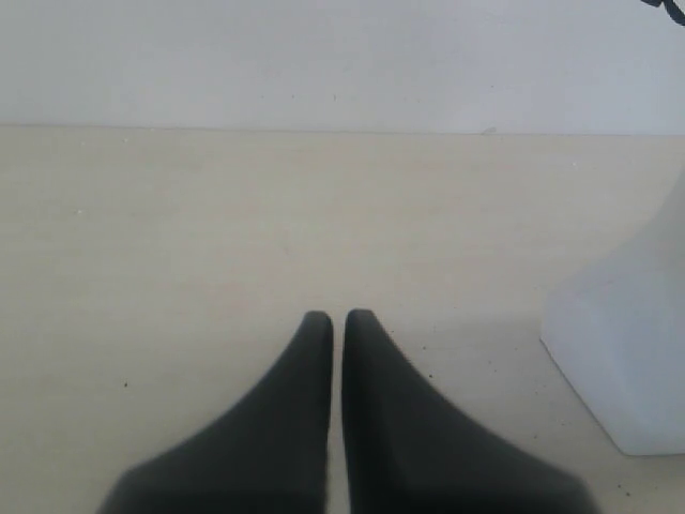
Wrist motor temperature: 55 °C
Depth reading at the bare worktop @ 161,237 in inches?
approx. 18.5 inches
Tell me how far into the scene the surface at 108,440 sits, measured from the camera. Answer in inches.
approx. 11.9 inches
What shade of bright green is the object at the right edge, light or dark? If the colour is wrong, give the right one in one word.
White
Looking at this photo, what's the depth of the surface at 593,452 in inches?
approx. 12.8 inches
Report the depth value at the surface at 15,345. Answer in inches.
approx. 13.9 inches
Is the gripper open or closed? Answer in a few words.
Almost fully closed
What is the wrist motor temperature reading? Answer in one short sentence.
The wrist motor temperature is 55 °C.
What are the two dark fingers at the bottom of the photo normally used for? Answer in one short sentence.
They are used for grasping and holding objects.
